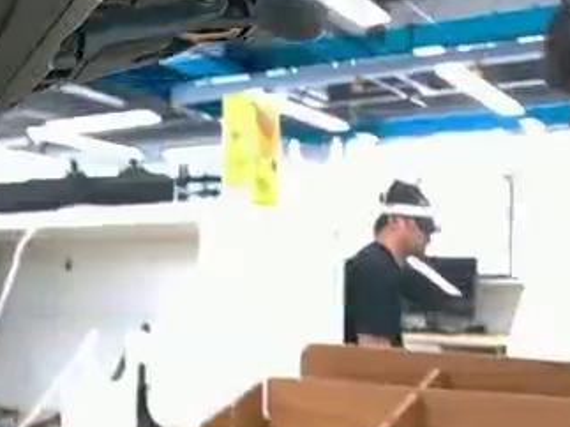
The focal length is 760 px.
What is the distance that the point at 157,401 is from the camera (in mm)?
726

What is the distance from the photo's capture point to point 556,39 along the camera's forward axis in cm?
83.4

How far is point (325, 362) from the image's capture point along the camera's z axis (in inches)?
16.62

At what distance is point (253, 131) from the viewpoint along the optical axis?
84.2 cm

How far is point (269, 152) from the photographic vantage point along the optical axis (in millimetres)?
843

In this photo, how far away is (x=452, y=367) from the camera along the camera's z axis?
1.220ft

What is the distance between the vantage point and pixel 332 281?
0.83 m
